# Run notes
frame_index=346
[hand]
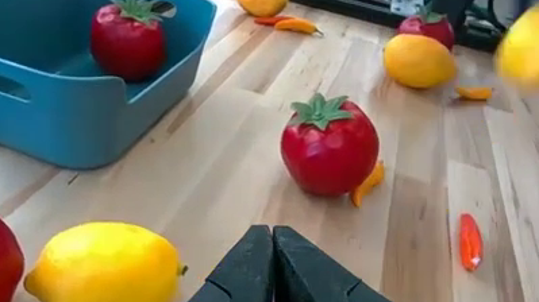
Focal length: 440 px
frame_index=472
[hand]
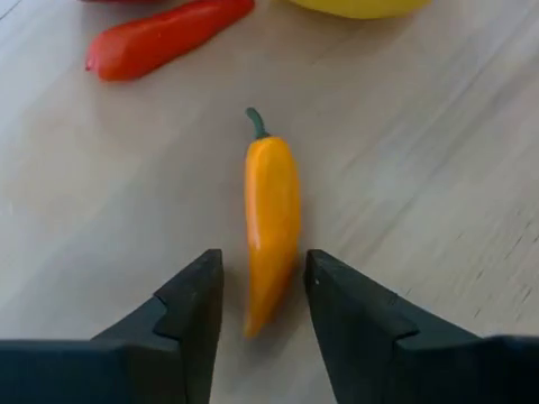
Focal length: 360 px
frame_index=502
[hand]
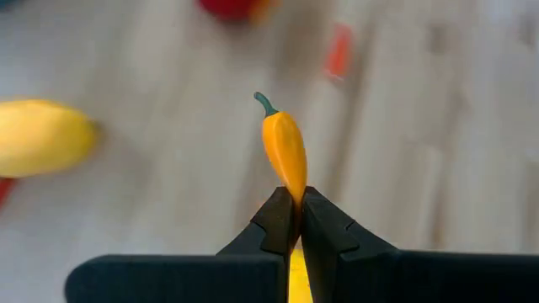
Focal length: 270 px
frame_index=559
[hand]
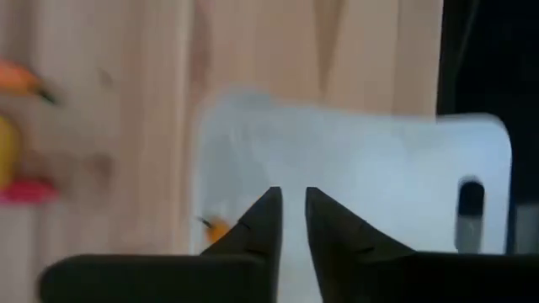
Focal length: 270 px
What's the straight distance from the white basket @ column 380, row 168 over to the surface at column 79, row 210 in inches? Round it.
9
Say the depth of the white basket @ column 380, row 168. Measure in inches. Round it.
9
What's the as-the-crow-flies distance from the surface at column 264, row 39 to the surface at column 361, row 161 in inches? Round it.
5
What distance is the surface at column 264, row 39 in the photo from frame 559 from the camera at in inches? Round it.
8
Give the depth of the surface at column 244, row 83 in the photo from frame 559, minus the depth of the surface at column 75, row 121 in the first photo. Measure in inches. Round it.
-2
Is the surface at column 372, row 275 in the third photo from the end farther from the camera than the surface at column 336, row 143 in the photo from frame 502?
no
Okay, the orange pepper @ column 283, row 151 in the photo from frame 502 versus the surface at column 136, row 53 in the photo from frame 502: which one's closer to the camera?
orange pepper @ column 283, row 151 in the photo from frame 502
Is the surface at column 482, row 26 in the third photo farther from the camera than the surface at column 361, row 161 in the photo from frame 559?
yes
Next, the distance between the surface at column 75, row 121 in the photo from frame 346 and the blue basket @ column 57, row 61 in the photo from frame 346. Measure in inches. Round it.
7
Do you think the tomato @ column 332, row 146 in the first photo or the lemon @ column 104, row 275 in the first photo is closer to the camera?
lemon
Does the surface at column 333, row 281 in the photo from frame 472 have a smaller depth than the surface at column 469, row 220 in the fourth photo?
yes
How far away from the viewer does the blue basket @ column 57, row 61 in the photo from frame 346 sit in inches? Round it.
15
